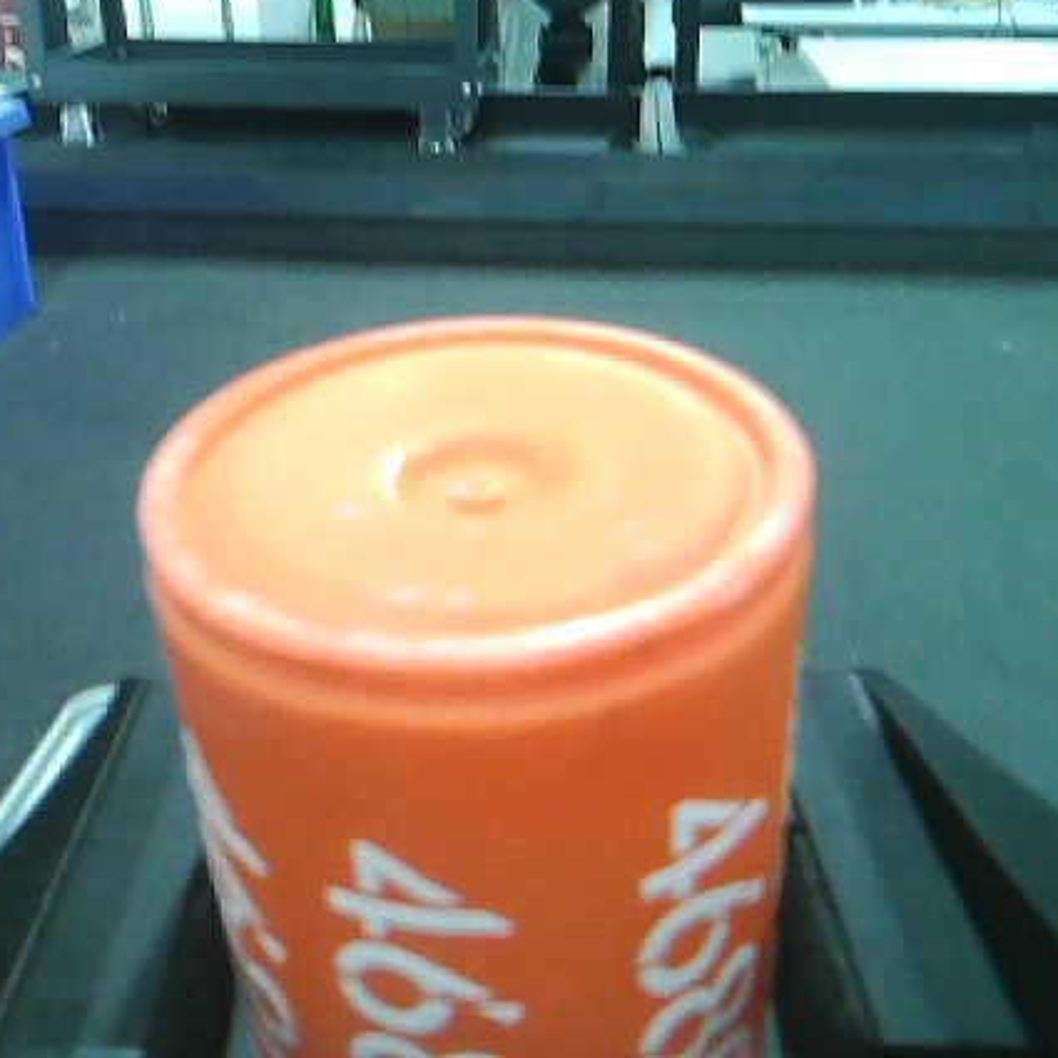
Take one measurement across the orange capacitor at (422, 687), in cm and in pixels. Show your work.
Real size ~ 3.9 cm
Edge pixels: (175, 687), (797, 687)
Size in pixels = 797 - 175 = 622 px
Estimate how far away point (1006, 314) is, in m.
1.010
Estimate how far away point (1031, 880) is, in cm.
7.5
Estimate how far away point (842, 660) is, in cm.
59.1
